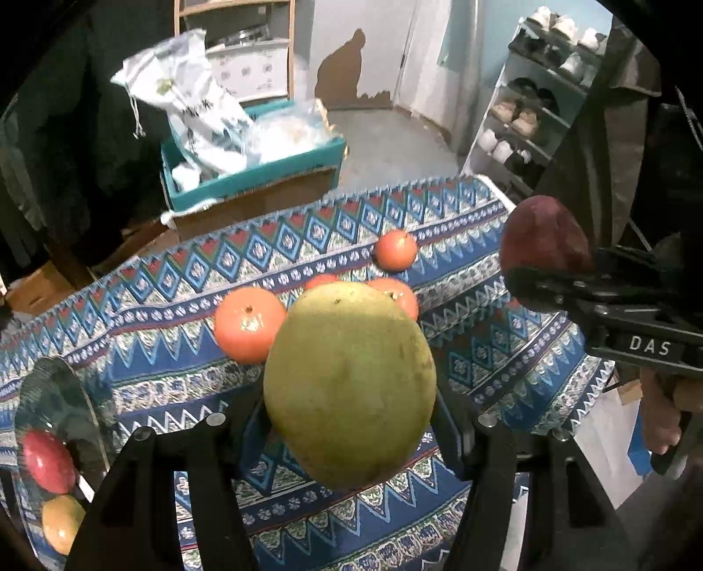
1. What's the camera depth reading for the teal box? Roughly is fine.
approx. 425 mm
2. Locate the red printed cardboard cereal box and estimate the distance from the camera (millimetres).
I can't answer that: there isn't a red printed cardboard cereal box in the photo.
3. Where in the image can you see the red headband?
I can't see the red headband here.
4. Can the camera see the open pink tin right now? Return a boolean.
false
